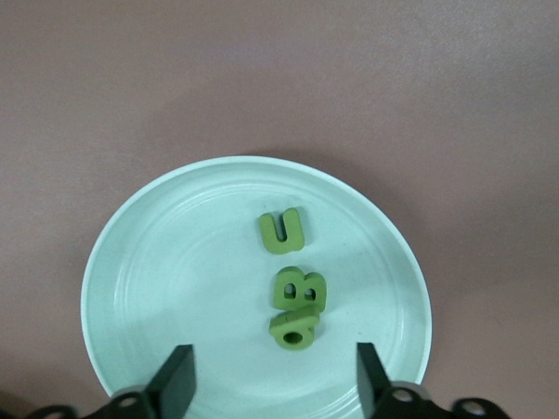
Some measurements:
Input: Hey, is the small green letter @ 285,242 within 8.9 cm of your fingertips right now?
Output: yep
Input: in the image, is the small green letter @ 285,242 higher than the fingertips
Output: yep
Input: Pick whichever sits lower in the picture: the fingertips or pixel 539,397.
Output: pixel 539,397
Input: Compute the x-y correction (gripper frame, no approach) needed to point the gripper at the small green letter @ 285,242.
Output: right: 0.4 cm / up: 4.5 cm
